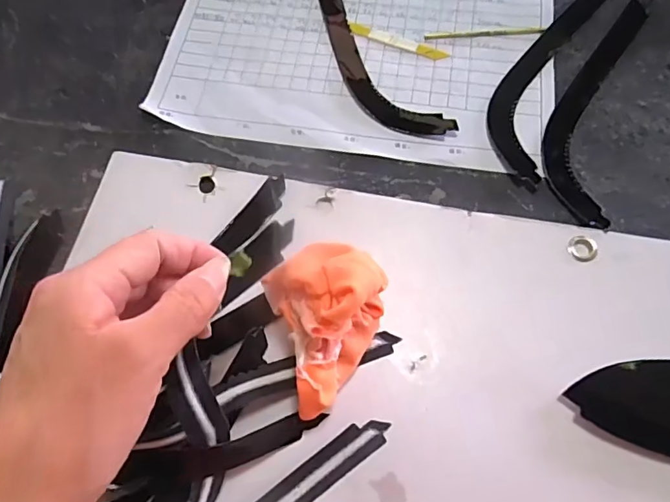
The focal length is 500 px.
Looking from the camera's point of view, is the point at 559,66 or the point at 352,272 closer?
the point at 352,272

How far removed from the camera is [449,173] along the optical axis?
0.332 meters

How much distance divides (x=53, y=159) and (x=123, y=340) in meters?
0.240

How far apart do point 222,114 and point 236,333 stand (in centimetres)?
16.0

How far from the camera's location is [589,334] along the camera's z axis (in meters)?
0.289

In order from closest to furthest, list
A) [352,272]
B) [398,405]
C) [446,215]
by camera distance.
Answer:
[352,272] → [398,405] → [446,215]

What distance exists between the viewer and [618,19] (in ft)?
1.238

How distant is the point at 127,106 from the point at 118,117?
1.0 cm

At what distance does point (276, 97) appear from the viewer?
358 mm

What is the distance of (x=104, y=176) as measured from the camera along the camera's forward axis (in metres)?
0.335

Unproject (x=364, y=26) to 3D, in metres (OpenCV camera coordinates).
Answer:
(0.023, -0.176, 0.384)

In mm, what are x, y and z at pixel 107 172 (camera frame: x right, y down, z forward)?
(-157, -55, 336)

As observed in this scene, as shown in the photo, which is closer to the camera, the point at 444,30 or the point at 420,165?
the point at 420,165

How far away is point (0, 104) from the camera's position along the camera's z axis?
0.362 m

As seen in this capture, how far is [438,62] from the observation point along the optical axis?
36.8 cm

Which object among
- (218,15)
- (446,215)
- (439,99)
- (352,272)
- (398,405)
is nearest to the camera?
(352,272)

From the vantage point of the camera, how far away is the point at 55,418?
0.505 ft

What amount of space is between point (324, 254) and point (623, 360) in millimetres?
175

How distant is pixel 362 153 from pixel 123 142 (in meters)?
0.170

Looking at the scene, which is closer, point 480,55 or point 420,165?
point 420,165

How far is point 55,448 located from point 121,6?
376 mm

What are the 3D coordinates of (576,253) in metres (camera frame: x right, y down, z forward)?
(0.144, 0.001, 0.305)

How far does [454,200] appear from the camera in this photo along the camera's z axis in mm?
326
